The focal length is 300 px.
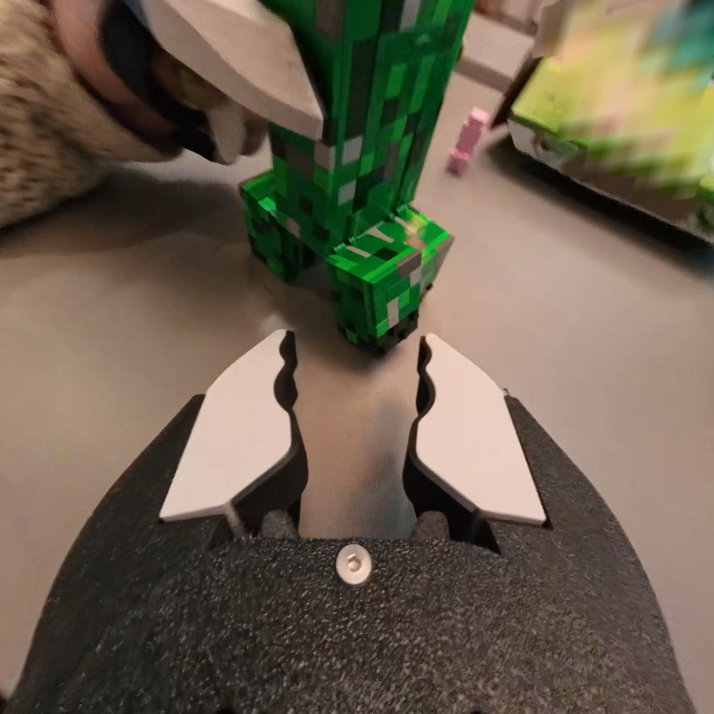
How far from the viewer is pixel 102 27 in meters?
0.097

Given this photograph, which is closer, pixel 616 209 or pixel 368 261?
pixel 368 261

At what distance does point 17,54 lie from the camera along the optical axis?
0.127 metres

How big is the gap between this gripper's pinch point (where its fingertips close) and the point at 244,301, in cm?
8.3

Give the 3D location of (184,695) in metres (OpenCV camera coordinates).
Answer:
(-0.021, 0.042, 0.037)

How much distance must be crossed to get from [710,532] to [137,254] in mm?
360

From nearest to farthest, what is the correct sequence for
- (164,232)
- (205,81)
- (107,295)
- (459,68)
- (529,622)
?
(529,622) → (205,81) → (107,295) → (164,232) → (459,68)

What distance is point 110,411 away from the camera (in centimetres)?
14.6

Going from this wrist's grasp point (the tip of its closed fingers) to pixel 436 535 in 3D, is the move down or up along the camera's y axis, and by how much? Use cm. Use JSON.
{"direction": "down", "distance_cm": 4.3}

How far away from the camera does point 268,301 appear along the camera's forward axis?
0.184 m

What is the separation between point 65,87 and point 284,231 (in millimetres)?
113

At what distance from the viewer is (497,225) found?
0.244m

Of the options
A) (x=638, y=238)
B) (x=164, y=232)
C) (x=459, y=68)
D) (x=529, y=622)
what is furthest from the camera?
(x=459, y=68)

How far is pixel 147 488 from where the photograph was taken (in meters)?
0.064

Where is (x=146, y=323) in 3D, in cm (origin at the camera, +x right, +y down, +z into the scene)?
(-11.8, -1.9, 16.8)

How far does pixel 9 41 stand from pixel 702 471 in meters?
0.400

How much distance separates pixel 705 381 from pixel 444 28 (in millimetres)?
263

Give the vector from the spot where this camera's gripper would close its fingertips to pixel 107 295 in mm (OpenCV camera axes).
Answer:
(-143, -25, 28)

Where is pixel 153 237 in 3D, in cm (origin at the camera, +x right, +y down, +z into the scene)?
(-13.1, -7.7, 19.3)

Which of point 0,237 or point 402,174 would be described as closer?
point 402,174

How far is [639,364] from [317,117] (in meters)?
0.244

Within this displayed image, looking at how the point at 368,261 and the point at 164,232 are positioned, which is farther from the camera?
the point at 164,232

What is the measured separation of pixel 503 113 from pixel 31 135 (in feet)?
1.114

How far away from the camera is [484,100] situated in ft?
1.084

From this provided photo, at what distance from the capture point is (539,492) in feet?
0.211

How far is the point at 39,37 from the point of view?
12.6 cm

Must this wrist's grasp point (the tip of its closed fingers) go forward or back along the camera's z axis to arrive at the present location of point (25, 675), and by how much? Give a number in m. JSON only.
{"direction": "back", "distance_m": 0.102}
